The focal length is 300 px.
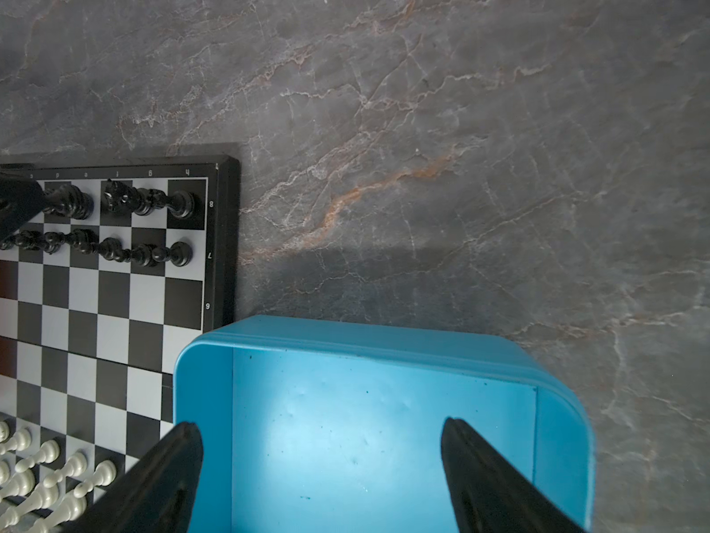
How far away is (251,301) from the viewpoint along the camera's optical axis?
0.658 ft

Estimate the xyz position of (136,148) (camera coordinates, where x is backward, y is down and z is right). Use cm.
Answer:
(-21.5, -8.7, -17.2)

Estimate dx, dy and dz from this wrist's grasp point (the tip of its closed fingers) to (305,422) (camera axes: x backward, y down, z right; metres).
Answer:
(-0.099, 0.045, -0.021)

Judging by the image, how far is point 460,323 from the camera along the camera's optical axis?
0.177 metres

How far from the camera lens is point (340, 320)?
0.190 meters

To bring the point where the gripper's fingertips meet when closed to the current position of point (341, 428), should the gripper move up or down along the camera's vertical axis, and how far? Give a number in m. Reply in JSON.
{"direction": "down", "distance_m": 0.046}

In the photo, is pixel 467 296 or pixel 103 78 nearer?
pixel 467 296

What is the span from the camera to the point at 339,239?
18.8 cm

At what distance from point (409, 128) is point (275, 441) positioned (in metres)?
0.206

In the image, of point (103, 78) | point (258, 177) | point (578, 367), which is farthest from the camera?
point (103, 78)

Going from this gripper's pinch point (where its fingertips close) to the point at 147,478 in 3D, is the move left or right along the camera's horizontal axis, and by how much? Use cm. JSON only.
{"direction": "left", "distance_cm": 3.5}

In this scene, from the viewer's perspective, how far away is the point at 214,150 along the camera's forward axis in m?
0.203

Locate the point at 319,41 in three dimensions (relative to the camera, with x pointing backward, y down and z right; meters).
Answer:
(-0.187, -0.134, -0.023)

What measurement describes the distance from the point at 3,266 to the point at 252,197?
9.54 inches

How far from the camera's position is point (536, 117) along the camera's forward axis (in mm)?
168

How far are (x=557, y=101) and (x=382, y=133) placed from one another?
88 millimetres

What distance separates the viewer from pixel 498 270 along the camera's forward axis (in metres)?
0.173

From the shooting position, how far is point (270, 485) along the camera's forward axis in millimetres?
198

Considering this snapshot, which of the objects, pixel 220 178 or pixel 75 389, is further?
pixel 75 389

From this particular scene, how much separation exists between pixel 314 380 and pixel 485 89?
18.7 centimetres

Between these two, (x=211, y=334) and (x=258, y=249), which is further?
(x=258, y=249)

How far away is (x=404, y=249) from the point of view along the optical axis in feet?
0.595

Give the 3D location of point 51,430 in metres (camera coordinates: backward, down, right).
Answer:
(-0.218, 0.127, -0.252)

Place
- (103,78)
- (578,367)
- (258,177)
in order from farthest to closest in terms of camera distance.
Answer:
(103,78) → (258,177) → (578,367)

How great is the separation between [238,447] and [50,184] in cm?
24.4

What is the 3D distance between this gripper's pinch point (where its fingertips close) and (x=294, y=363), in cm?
10.4

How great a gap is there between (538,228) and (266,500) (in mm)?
232
